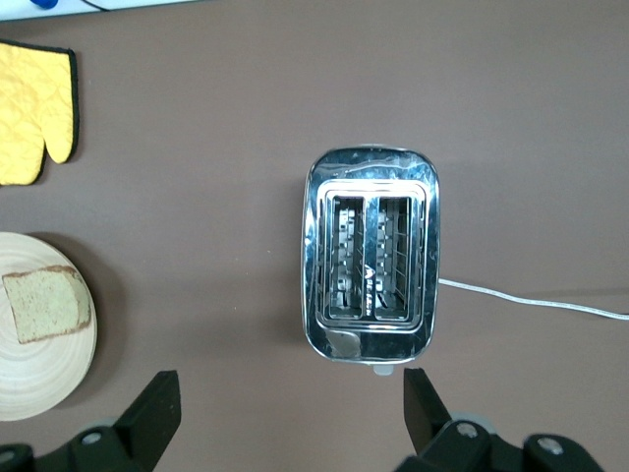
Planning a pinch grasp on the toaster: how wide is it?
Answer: 155 millimetres.
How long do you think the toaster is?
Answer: 247 millimetres.
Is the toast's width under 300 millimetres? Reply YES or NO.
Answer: YES.
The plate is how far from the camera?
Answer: 624 millimetres.
